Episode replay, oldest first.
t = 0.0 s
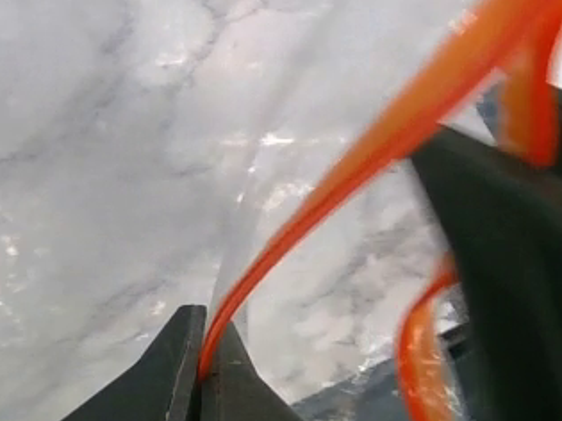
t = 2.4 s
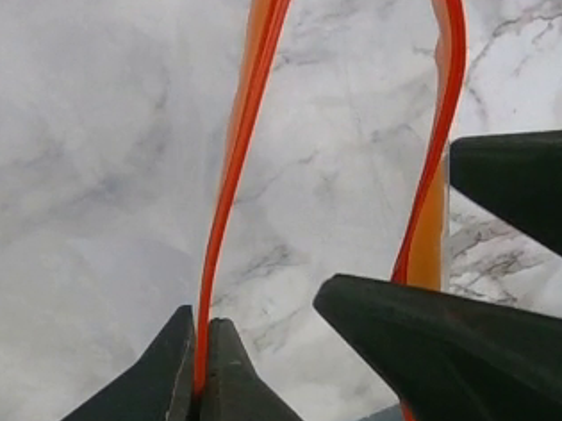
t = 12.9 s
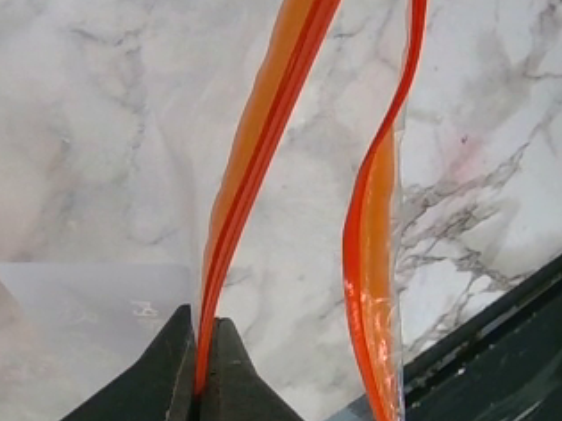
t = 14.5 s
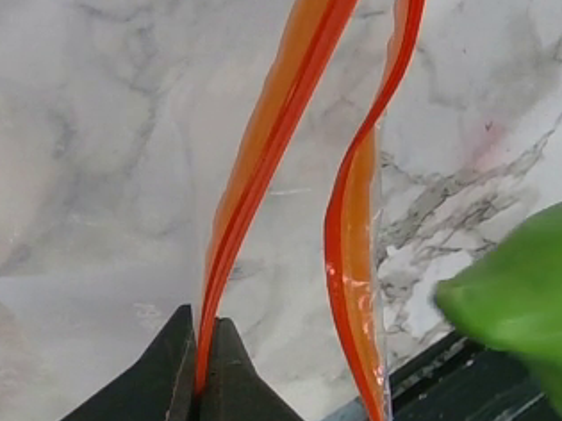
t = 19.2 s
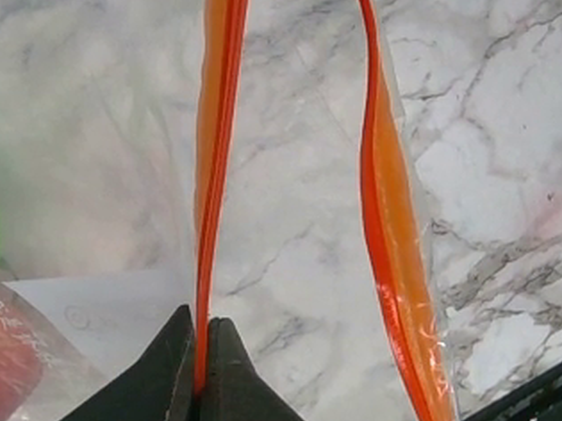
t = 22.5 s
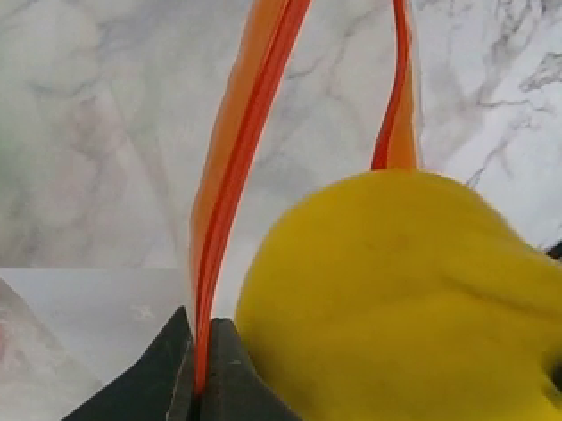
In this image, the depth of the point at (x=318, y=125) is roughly 368 mm.
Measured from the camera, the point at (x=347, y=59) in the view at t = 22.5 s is 366 mm away.
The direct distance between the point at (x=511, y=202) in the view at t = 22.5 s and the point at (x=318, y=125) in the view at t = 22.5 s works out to 152 mm.
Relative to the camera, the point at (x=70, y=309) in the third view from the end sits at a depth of 290 mm.
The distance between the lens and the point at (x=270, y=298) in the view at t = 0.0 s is 327 mm.
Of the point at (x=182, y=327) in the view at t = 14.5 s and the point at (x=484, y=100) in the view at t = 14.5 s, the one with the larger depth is the point at (x=484, y=100) in the view at t = 14.5 s.
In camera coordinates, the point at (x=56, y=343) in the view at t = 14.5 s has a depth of 291 mm.
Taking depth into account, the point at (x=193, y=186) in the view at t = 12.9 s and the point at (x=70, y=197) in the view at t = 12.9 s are 57 mm apart.
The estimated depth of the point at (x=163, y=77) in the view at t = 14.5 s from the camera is 281 mm.
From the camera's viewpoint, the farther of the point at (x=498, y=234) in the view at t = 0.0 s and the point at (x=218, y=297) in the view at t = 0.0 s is the point at (x=218, y=297) in the view at t = 0.0 s.
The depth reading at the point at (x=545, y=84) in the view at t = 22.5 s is 434 mm.
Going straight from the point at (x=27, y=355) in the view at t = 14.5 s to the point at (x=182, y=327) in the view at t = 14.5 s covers 187 mm.
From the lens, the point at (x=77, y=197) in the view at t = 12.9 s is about 300 mm away.
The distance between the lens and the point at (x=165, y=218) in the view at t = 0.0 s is 276 mm.
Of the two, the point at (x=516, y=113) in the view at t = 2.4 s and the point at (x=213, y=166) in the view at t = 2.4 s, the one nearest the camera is the point at (x=213, y=166) in the view at t = 2.4 s.
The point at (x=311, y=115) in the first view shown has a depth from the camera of 300 mm.
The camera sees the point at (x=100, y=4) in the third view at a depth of 287 mm.
